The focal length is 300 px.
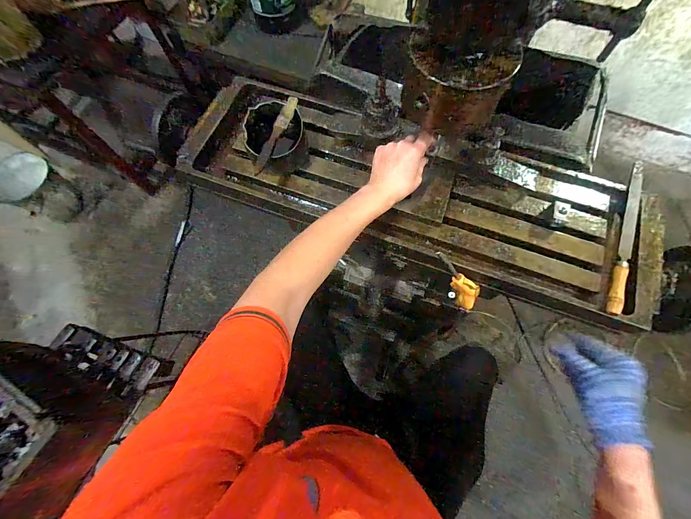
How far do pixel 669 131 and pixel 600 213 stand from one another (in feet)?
4.84

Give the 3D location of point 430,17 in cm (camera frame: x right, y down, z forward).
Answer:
(9.7, -27.6, 34.5)

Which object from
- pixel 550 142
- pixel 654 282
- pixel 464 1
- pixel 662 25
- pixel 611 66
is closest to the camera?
pixel 464 1

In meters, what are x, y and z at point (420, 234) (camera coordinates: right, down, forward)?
(0.124, -0.042, 0.497)

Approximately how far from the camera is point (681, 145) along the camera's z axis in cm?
144.9

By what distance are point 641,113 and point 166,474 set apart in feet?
6.80

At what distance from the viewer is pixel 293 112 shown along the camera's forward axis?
0.51 m

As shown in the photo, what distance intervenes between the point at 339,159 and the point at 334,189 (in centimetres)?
6.2

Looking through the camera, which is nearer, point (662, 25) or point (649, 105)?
point (662, 25)

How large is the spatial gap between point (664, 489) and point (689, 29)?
1.92 meters

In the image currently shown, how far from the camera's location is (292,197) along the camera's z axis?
520 mm

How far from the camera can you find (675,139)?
143.6 cm

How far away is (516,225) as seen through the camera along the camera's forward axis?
0.49 meters

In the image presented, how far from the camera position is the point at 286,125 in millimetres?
497

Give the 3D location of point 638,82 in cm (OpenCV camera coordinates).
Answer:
(125.0, -75.3, 128.7)

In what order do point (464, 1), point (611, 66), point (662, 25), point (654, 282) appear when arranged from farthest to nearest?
point (611, 66) → point (662, 25) → point (654, 282) → point (464, 1)

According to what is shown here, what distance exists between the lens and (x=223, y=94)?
604mm

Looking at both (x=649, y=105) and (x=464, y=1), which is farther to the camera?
(x=649, y=105)

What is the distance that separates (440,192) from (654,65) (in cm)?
147.0

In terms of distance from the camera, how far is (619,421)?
31.9 cm

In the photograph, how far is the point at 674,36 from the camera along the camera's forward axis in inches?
44.22

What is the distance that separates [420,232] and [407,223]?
26 mm

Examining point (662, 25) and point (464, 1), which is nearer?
point (464, 1)
